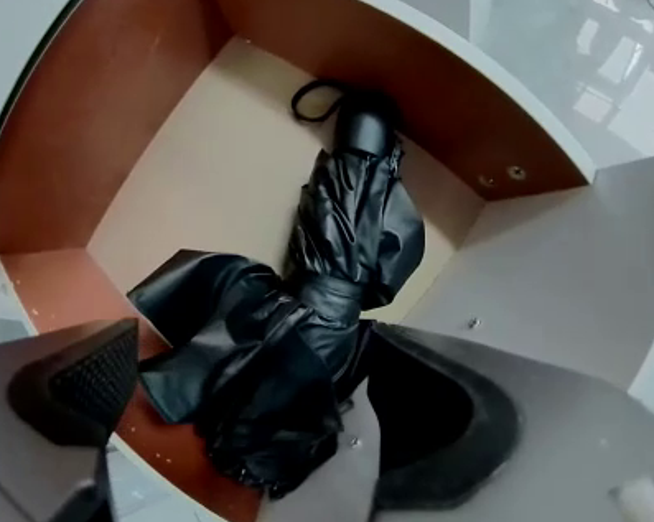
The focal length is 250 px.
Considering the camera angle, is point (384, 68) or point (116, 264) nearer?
point (384, 68)

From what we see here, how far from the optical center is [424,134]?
0.168 meters

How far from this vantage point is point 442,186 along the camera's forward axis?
0.191 m

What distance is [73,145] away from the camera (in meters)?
0.110

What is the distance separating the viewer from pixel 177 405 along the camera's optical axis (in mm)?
102

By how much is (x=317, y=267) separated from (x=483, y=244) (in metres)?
0.124

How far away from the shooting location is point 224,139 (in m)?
0.177

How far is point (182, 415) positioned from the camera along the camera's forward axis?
106 millimetres

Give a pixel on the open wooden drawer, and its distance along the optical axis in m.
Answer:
(203, 155), 0.179 m

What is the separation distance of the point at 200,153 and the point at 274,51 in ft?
0.371

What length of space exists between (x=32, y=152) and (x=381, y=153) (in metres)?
0.239

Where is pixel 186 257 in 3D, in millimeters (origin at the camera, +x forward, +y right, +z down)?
(129, -79, 1)

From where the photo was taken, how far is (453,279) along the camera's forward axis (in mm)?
183

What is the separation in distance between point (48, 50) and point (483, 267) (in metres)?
0.301

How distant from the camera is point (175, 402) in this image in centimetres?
10.0

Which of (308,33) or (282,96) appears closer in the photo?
(308,33)

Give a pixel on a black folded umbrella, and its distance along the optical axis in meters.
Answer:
(335,270), 0.137 meters

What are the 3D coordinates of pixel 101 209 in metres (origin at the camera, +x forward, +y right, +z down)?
(0.179, -0.222, -0.042)
